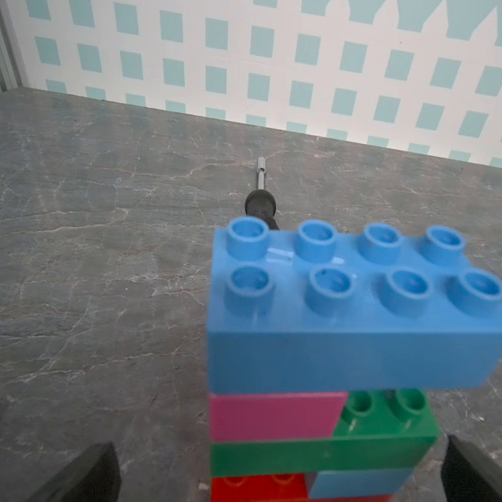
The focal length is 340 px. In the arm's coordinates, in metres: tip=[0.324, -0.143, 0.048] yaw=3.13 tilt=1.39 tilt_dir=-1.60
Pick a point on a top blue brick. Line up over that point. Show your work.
Top blue brick: at (335, 311)
Where the gripper would land: (274, 468)
Offset right in the image ≈ 0.005 m
Offset up in the image ≈ 0.002 m
Image right, in the arm's axes = (cos(yaw), sin(yaw)) = (cos(3.13), sin(3.13)) = (-1.000, 0.012)
Image up, in the arm's axes = (-sin(yaw), cos(yaw)) = (-0.012, -1.000)
Move = offset right · image right + offset up · image up = 0.005 · (-1.000, 0.012) + 0.002 · (-0.012, -1.000) = (-0.005, -0.002) m
Target = tip + move = (0.324, -0.143) + (-0.005, -0.002) = (0.319, -0.145) m
Length of the move = √((-0.005)² + (-0.002)²) = 0.005 m
Lined up to begin with (within 0.02 m)? 0.005 < 0.02, so yes
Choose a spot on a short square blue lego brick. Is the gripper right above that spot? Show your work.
Short square blue lego brick: at (348, 483)
Where the gripper would land: (274, 468)
Offset right in the image ≈ 0.026 m
Offset up in the image ≈ 0.002 m
Image right, in the arm's axes = (cos(yaw), sin(yaw)) = (cos(3.13), sin(3.13)) = (-1.000, 0.012)
Image up, in the arm's axes = (-sin(yaw), cos(yaw)) = (-0.012, -1.000)
Move = offset right · image right + offset up · image up = 0.026 · (-1.000, 0.012) + 0.002 · (-0.012, -1.000) = (-0.026, -0.002) m
Target = tip + move = (0.324, -0.143) + (-0.026, -0.002) = (0.298, -0.145) m
Length of the move = √((-0.026)² + (-0.002)²) = 0.026 m
Lined up (within 0.02 m)? 0.026 ≥ 0.02, so no
